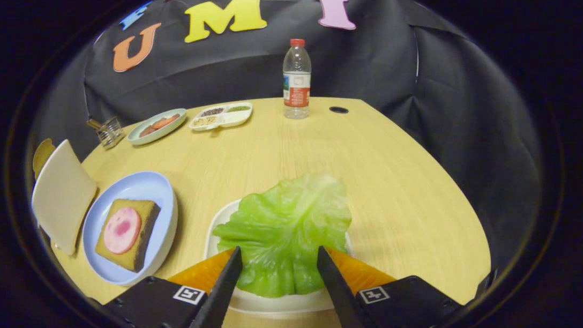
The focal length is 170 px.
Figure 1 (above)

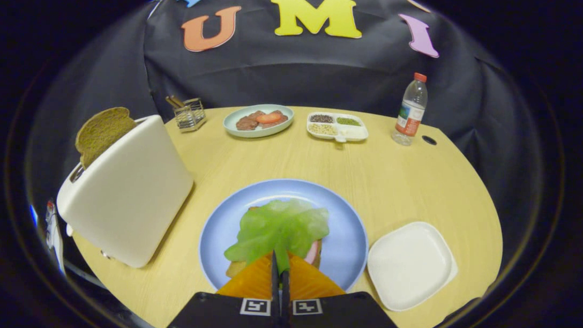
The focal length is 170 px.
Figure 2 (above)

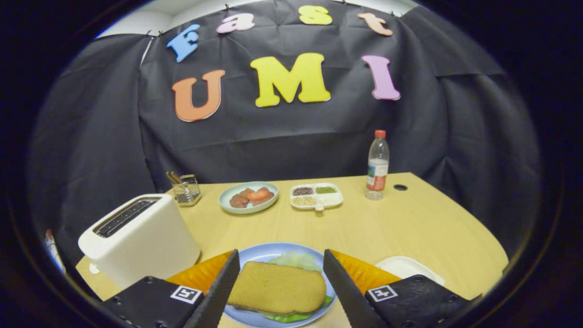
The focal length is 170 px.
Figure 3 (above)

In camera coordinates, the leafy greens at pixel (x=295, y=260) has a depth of 24 cm.
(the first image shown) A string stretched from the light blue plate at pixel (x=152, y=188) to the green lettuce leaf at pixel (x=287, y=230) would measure 22 cm.
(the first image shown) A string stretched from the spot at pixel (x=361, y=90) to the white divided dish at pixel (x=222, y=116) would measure 65 cm.
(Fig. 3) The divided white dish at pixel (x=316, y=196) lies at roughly 52 cm from the camera.
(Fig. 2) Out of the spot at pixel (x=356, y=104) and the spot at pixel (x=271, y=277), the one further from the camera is the spot at pixel (x=356, y=104).
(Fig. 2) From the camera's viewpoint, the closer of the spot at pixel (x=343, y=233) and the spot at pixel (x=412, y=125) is the spot at pixel (x=343, y=233).
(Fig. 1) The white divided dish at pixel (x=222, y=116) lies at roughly 41 cm from the camera.
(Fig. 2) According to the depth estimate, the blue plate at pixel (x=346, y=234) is 19 cm from the camera.
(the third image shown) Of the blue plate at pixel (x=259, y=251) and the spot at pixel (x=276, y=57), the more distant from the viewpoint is the spot at pixel (x=276, y=57).
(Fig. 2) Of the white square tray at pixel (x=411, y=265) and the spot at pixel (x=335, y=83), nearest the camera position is the white square tray at pixel (x=411, y=265).
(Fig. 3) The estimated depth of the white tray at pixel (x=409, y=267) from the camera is 19 cm.
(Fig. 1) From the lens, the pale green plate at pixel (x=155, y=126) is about 39 cm away.
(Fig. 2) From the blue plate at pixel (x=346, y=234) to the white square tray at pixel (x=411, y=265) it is 11 cm.
